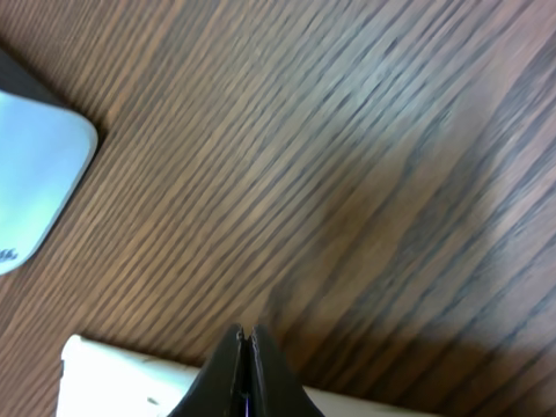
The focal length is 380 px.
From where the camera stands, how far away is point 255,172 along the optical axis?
136mm

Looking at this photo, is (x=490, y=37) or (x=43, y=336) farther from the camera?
(x=43, y=336)

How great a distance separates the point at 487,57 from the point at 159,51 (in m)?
0.111

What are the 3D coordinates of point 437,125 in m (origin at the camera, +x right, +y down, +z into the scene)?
(0.049, -0.026, 0.121)

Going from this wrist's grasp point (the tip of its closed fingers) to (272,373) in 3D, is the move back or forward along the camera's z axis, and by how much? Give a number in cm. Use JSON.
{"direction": "back", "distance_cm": 2.7}

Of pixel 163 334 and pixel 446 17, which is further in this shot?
pixel 163 334

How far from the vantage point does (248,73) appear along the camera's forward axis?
0.437ft

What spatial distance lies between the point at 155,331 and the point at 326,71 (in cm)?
12.1

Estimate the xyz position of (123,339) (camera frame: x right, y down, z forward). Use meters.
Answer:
(-0.067, 0.057, 0.158)

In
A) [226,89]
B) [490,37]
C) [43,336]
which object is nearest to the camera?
[490,37]

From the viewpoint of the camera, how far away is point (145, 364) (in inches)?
6.05

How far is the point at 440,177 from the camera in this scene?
4.83 inches

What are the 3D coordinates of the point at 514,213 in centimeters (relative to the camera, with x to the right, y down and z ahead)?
(7.1, 0.2, 11.9)

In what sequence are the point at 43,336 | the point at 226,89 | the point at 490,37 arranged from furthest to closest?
the point at 43,336 > the point at 226,89 > the point at 490,37

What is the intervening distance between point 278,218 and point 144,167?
0.192ft

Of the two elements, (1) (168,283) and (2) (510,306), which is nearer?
(2) (510,306)

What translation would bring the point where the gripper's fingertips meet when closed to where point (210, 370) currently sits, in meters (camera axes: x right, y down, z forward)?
(-0.004, -0.005, -0.026)

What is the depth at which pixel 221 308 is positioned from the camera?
0.477 feet

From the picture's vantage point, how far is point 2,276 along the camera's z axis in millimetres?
172

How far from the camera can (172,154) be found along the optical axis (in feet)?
0.471

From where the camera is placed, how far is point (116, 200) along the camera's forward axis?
0.152 metres

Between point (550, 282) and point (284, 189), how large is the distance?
8.6 centimetres

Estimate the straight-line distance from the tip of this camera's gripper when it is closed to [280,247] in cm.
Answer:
4.8

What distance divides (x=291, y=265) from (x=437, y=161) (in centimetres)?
5.9

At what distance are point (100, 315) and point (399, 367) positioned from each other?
0.123m

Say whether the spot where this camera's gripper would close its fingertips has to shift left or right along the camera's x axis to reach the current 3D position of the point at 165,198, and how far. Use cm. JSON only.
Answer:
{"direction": "left", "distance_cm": 3.6}

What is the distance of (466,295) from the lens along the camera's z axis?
0.124 m
